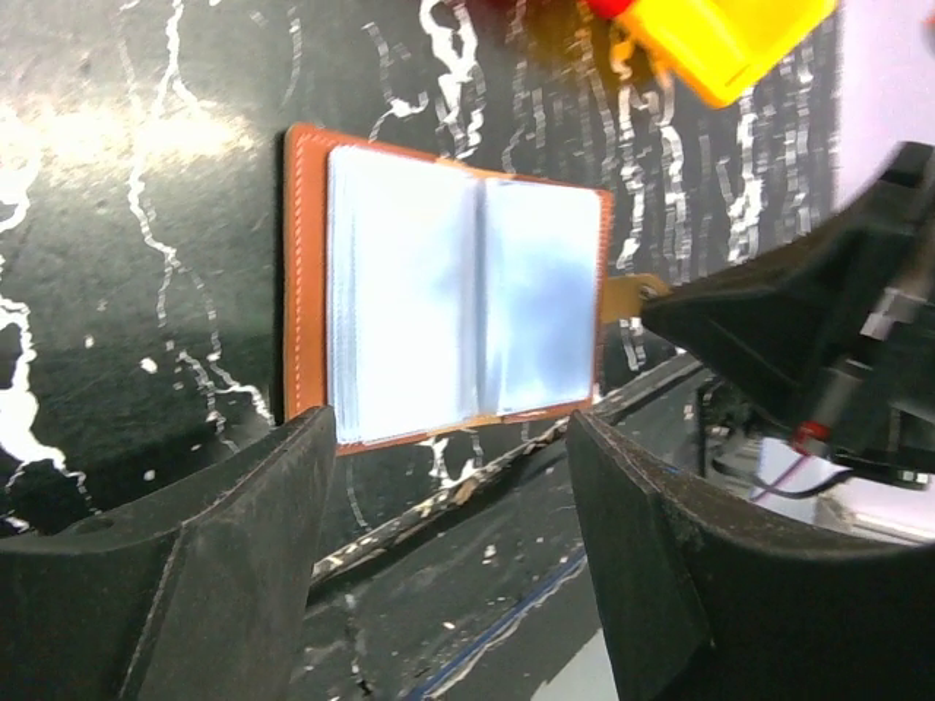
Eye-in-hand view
* **the yellow bin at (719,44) L/R of the fingertips:** right
* **the yellow bin depth along approach from the fingertips:** 8.5 in
